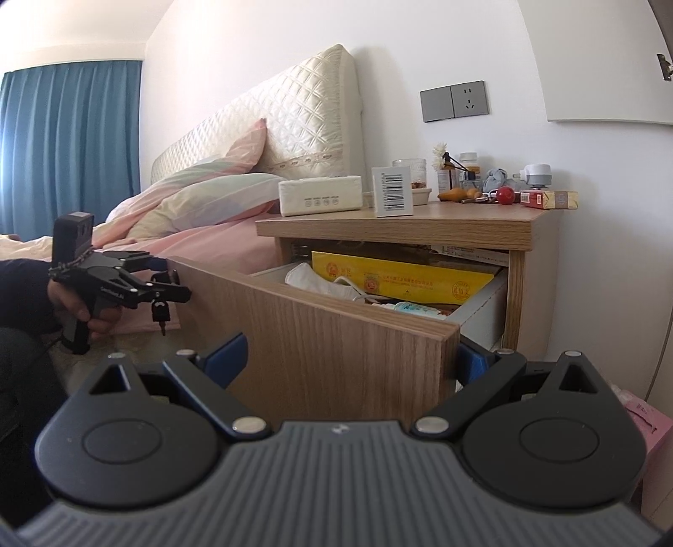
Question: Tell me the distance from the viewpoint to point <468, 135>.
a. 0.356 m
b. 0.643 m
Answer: b

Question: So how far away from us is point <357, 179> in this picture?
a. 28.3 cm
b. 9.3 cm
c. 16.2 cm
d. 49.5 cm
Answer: d

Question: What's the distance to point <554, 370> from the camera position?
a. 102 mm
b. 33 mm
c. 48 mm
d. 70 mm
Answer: d

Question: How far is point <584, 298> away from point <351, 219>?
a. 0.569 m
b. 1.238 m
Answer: a

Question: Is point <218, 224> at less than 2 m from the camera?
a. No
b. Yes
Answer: b

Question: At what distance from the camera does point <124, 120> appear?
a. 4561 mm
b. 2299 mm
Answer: b

